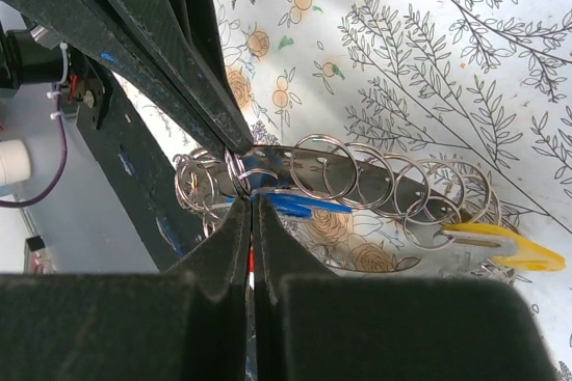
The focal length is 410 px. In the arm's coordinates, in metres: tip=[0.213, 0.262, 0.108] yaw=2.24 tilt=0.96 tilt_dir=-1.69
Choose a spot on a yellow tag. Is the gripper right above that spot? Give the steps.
Yellow tag: pixel (533, 256)
Going straight down, the gripper lands at: (386, 156)
Gap right in the image: about 0.073 m
Gap up in the image: about -0.025 m
Image right, in the arm's axes = (cos(yaw), sin(yaw)) = (cos(2.24), sin(2.24)) = (-0.620, 0.784)
Image up, in the arm's axes = (-sin(yaw), cos(yaw)) = (-0.784, -0.620)
Move = gap right * image right + gap up * image up = 0.073 * (-0.620, 0.784) + (-0.025) * (-0.784, -0.620) = (-0.026, 0.073) m
Target = tip + move = (0.213, 0.262) + (-0.026, 0.073) = (0.187, 0.335) m
Distance to move = sqrt((-0.026)^2 + 0.073^2) = 0.077 m
Lined up (within 0.02 m)? 0.077 >= 0.02, so no
